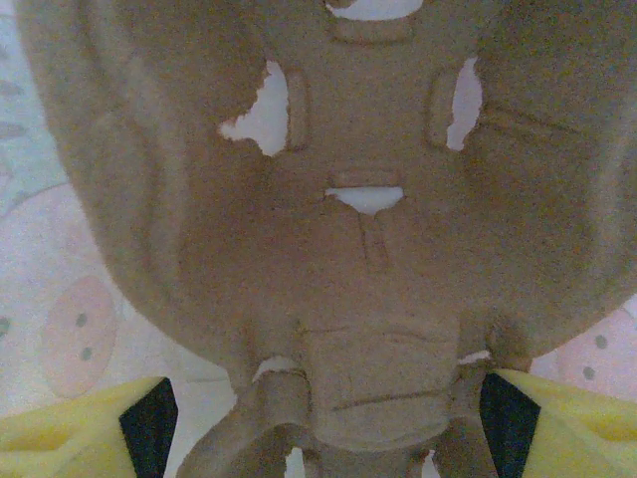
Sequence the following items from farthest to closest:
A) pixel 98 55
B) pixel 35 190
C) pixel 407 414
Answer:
pixel 35 190 > pixel 407 414 > pixel 98 55

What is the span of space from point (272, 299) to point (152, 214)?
0.032 m

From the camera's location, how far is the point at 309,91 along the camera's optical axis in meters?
0.106

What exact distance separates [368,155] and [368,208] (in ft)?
0.051

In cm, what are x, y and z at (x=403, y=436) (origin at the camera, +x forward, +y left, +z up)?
(8.5, -1.8, -4.4)

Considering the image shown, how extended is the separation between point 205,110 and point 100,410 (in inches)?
2.59

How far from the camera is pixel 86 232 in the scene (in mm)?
115

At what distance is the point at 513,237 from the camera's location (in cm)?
9.0

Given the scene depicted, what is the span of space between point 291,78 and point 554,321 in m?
0.087

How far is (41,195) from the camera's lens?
0.111m

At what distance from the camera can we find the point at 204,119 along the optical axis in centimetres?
8.8

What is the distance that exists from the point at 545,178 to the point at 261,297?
6.8 cm

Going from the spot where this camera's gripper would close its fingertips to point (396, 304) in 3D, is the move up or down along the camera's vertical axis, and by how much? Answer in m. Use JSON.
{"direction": "up", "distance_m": 0.022}

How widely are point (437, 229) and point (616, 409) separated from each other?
5.3 cm

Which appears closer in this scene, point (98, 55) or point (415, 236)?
point (98, 55)

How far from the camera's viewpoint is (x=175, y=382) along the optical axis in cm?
13.4

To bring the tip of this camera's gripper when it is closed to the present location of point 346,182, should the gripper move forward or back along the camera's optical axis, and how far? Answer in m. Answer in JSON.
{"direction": "forward", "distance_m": 0.022}

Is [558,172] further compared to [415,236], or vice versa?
[415,236]

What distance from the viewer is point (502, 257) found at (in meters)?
0.091

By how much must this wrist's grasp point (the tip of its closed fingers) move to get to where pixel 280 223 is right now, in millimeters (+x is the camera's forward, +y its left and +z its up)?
(17, 13, 41)

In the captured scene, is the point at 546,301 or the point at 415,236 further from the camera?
the point at 415,236

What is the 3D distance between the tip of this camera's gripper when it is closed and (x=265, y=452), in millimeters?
23

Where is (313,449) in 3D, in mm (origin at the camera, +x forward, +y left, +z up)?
(98, 2, -54)

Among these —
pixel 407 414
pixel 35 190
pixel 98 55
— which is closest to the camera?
pixel 98 55

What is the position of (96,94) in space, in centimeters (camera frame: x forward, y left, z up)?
(6.5, 3.8, 2.5)

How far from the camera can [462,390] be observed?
0.090 meters

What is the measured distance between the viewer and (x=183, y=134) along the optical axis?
0.080m
